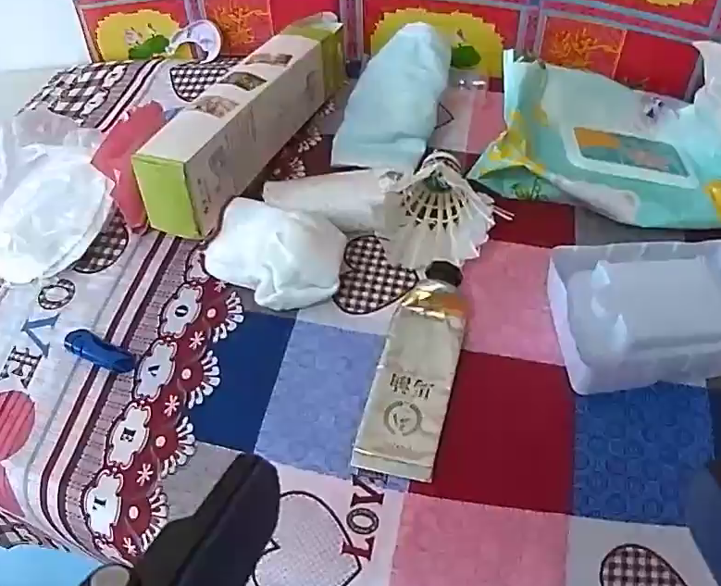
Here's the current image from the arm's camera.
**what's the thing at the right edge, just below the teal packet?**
It's a white translucent plastic tray.

**what depth is the spot at pixel [406, 536] at
In m, please. Round it.**
0.23 meters

**Need depth of the spot at pixel [110, 408] from the camera. In m, please. Round it.**
0.28 meters

**I need to know: is the checked tablecloth seen at [651, 463] nearer the camera than the shuttlecock seen at [438, 208] is?**
yes

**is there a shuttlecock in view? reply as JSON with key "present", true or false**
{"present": true}

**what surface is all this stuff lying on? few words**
a colorful patchwork-patterned cloth

